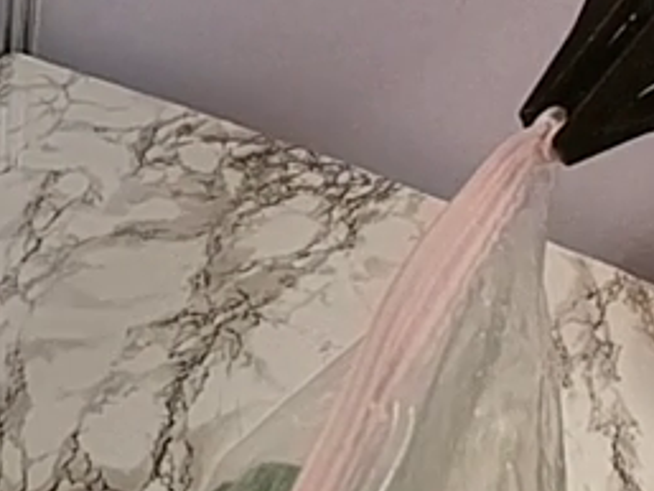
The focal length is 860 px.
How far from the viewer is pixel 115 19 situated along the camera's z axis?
2.730 ft

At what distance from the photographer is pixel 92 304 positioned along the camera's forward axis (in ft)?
1.807

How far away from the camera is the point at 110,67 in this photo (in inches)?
33.86

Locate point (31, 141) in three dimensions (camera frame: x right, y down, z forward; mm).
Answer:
(-252, -92, 705)

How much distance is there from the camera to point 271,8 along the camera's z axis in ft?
2.544

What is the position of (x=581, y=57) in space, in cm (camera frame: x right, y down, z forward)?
(7.9, -5.8, 25.4)

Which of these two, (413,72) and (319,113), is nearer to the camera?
(413,72)

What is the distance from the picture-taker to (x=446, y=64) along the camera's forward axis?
2.455 feet

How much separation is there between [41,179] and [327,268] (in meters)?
0.238

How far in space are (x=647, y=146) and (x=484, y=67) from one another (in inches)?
6.42

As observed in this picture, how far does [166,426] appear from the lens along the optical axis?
0.480 m

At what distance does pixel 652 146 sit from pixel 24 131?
1.827 ft

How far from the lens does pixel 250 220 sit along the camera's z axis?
0.674 metres

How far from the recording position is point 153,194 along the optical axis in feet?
2.212

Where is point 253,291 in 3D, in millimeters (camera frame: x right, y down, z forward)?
(-52, 32, 602)

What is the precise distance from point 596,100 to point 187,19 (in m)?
0.623

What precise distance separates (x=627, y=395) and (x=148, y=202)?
1.287ft

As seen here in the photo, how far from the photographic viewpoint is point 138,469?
44.8 cm

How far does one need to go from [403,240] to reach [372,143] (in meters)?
0.142
